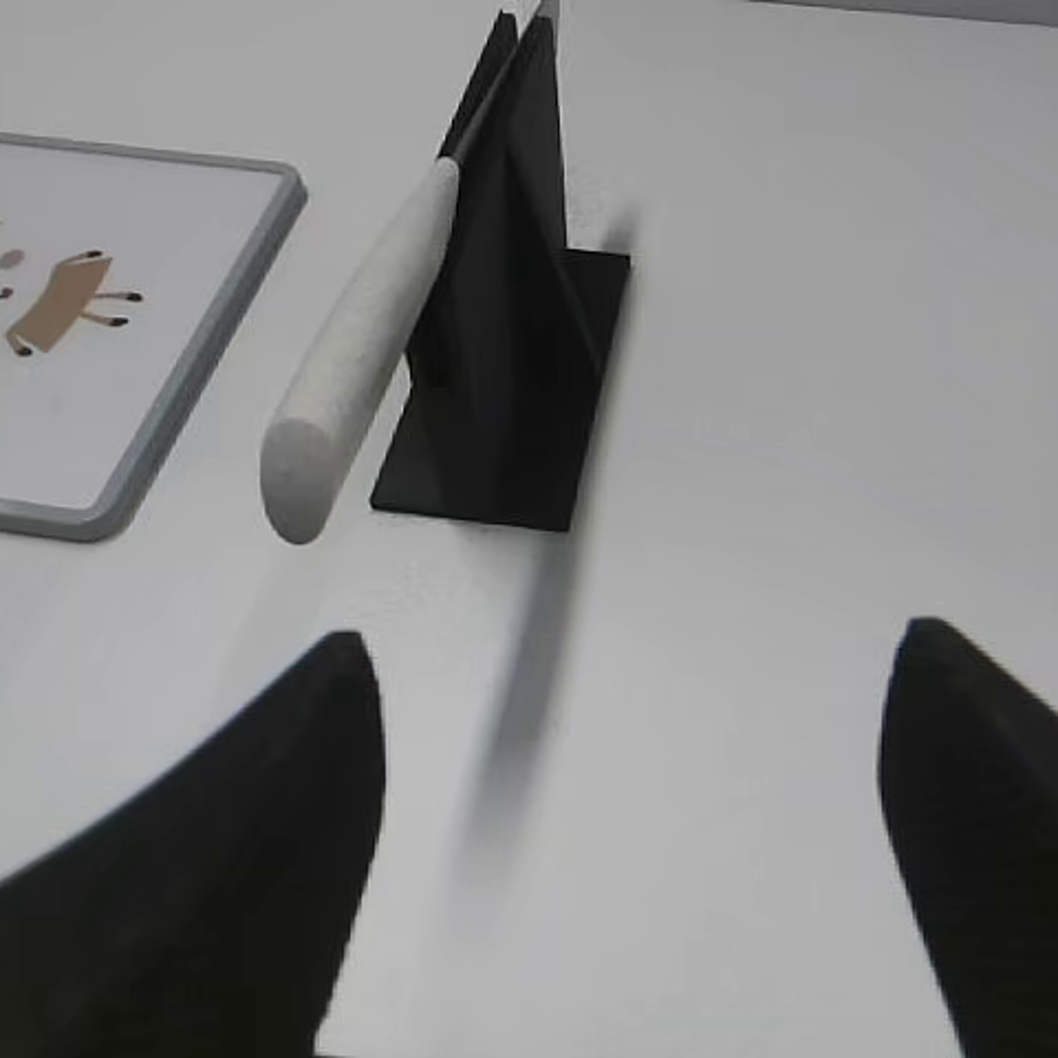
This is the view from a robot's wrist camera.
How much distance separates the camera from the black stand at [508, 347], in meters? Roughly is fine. ~0.41 m.
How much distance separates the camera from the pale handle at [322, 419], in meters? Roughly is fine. ~0.26 m.
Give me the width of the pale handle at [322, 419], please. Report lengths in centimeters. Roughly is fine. ~2 cm.
